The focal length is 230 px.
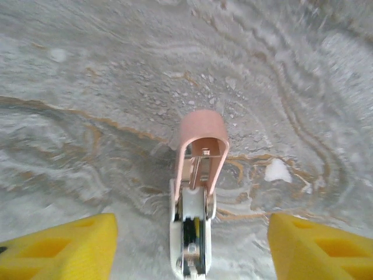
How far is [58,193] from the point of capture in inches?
5.87

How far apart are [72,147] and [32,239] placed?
94 mm

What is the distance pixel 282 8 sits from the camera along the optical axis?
0.189m

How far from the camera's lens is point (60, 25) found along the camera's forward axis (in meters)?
0.162

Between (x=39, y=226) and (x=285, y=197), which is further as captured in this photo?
(x=285, y=197)

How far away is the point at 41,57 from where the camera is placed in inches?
6.21

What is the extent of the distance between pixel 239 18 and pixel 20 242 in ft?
0.638

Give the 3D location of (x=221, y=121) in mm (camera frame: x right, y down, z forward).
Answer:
(15, -9, 106)

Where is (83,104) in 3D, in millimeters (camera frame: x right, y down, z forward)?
(-73, -25, 158)

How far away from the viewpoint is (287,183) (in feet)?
0.563

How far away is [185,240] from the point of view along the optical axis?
0.457 ft

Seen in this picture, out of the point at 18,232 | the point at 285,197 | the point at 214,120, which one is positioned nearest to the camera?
the point at 214,120

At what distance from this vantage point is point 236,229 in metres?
0.162

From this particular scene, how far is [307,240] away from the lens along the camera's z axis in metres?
0.067

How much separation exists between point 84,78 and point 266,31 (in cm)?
14.6

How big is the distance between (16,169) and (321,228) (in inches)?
6.79

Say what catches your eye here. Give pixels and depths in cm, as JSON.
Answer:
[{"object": "stapler", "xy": [195, 193], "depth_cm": 13.8}]

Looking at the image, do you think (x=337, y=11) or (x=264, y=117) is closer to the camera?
(x=264, y=117)
